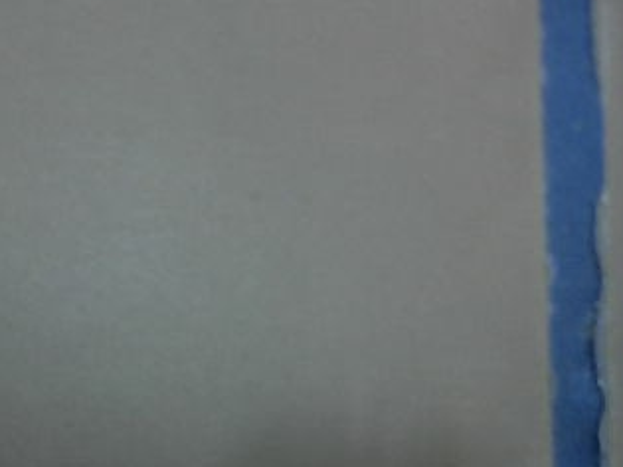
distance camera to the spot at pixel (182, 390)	6.0 in.
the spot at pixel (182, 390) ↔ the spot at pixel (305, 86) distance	2.1 in.
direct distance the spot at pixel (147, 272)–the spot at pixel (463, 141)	2.2 in.
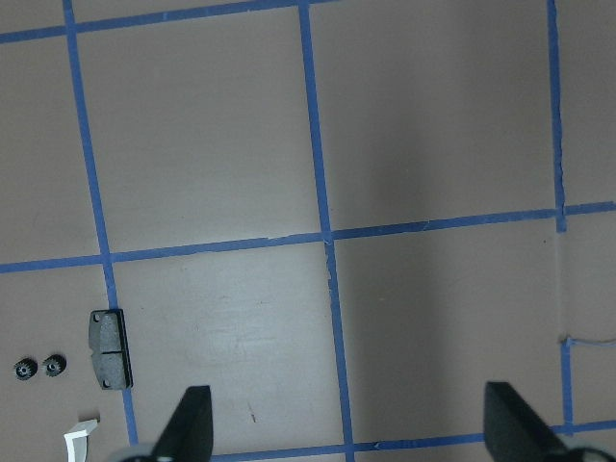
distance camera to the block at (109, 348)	19.0 in.
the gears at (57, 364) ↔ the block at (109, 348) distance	2.5 in.
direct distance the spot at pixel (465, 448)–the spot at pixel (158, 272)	15.3 in.
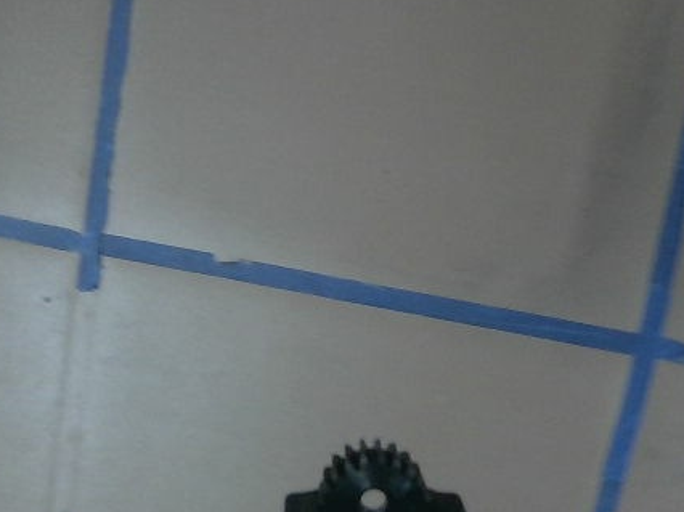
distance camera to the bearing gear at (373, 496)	6.1 in.
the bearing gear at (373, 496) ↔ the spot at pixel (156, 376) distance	8.1 in.
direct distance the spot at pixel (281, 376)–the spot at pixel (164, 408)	2.2 in.
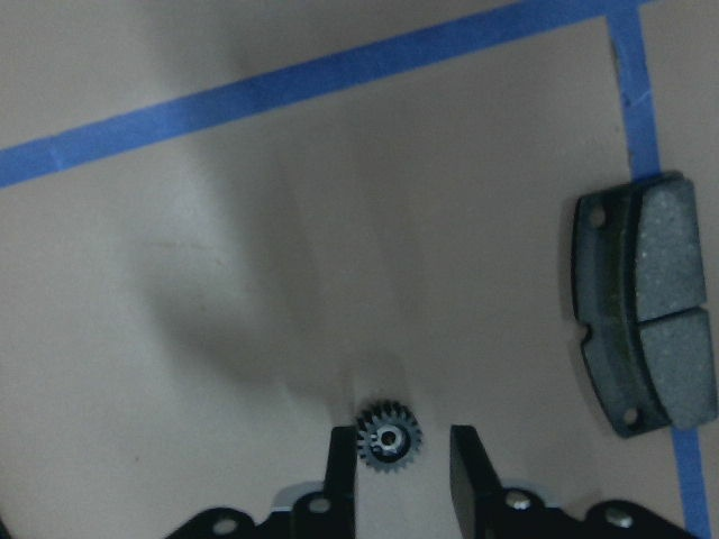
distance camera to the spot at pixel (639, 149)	6.5 in.
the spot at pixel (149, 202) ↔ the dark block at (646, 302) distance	6.2 in.
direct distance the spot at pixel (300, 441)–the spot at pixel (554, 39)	5.9 in.
